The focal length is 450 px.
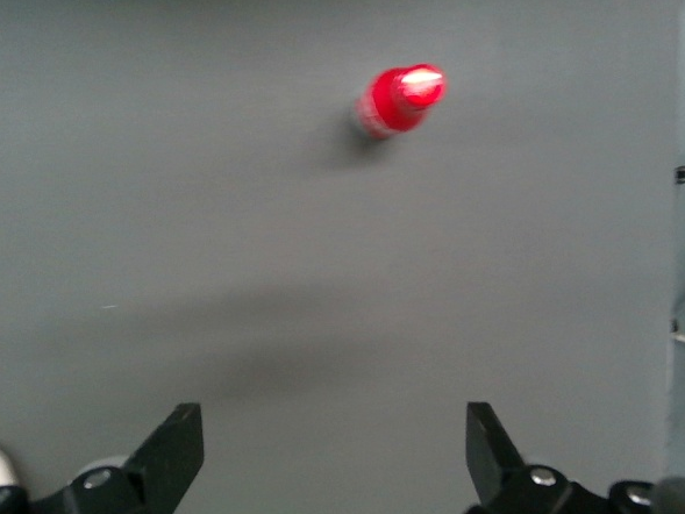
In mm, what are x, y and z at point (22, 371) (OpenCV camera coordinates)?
(-351, 126, 500)

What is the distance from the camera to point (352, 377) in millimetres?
530

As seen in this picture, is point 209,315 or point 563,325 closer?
point 209,315

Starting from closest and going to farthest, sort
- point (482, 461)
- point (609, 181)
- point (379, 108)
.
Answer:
point (482, 461) → point (379, 108) → point (609, 181)

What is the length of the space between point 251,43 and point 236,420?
0.417 meters

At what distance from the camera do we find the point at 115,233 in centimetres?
48.2

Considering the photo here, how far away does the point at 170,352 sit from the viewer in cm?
50.9

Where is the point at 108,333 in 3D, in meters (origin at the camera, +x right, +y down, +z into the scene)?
(-0.258, 0.084, 0.500)

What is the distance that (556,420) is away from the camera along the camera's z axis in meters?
0.564

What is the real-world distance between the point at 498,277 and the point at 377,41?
295mm

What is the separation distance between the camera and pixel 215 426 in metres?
0.527

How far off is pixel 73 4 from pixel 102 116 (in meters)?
0.108

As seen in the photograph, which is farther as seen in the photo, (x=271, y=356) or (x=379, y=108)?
(x=271, y=356)

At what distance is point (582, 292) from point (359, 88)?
35.8 centimetres

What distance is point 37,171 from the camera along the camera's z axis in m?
0.465

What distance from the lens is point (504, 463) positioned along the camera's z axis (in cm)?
10.1

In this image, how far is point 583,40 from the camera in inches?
18.90

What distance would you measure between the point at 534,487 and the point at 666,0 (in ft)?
1.982

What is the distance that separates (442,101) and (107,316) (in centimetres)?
43.4

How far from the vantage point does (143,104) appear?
1.514 ft

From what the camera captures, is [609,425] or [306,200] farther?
[609,425]

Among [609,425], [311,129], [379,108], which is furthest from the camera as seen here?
[609,425]

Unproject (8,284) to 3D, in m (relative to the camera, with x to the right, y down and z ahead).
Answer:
(-0.353, 0.029, 0.482)
